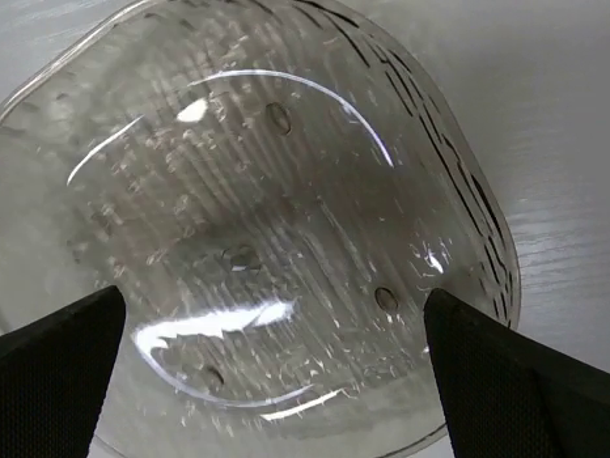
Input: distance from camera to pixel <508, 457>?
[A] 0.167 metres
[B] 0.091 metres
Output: B
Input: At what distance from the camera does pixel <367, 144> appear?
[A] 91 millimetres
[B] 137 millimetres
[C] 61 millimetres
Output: B
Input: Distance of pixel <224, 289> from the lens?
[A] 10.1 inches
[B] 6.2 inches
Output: B
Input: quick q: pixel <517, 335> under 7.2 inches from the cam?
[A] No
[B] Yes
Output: B
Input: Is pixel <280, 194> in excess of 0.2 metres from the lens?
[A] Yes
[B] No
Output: B
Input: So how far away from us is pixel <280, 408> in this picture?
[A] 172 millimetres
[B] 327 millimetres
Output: A
